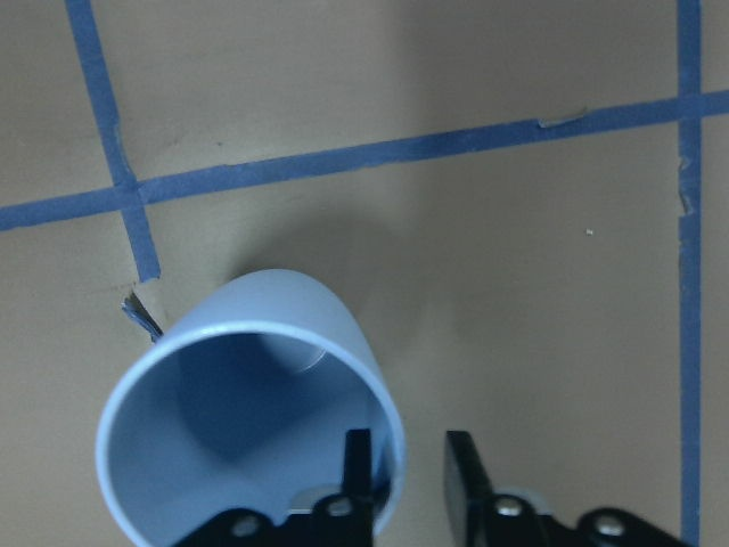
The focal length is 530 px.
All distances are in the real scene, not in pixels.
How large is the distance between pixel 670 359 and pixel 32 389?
298 mm

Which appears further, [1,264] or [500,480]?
[500,480]

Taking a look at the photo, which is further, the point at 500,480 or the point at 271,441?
the point at 500,480

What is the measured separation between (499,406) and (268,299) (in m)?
0.14

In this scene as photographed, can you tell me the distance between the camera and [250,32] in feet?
0.69

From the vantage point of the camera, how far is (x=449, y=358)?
0.25m

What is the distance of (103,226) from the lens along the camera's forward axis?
22.6 cm

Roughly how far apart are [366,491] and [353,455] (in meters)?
0.02

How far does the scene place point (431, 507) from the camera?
265 mm

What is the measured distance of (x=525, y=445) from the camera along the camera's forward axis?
0.26m

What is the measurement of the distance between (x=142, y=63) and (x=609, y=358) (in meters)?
0.24

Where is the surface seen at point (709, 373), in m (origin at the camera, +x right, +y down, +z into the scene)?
(0.164, 0.047, 0.252)

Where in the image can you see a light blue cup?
(268, 341)

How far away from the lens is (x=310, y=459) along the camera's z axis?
0.602 ft

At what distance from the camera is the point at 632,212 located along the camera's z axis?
9.15 inches

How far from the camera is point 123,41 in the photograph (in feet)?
0.69

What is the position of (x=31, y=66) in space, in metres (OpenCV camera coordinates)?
(-0.134, -0.084, 0.210)

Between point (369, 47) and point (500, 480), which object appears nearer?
point (369, 47)
